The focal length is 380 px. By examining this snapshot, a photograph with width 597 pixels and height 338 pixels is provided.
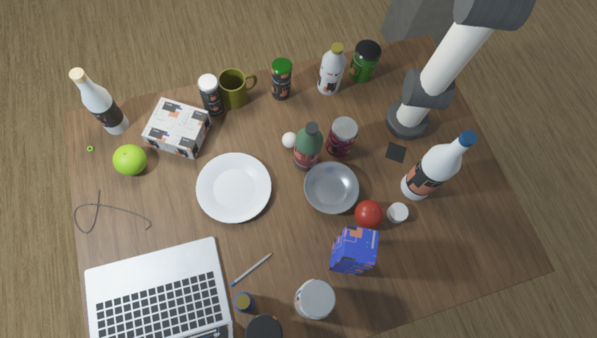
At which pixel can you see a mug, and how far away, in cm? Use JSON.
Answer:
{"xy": [234, 82], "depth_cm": 105.4}

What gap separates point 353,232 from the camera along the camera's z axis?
29.88 inches

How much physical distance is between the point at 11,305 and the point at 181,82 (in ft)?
4.286

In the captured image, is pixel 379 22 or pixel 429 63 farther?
pixel 379 22

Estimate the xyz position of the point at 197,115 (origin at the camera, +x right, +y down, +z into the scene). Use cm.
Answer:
(-26.2, -14.0, 97.5)

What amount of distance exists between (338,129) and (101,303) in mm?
676

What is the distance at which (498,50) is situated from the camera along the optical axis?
7.616 ft

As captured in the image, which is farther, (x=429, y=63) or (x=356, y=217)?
(x=356, y=217)

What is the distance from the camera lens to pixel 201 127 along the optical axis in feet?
3.186

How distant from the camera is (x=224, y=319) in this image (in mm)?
846

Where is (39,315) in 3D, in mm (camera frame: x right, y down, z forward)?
(-1112, 629, 1612)

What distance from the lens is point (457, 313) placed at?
173.4 centimetres

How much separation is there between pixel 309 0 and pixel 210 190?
5.963ft

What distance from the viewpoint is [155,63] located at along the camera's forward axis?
211.8 centimetres

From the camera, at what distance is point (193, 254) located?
89.4cm

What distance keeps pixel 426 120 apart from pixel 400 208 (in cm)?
26.9

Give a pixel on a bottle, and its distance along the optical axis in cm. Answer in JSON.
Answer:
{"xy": [331, 70], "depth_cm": 98.5}

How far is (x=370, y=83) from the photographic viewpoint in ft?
3.679
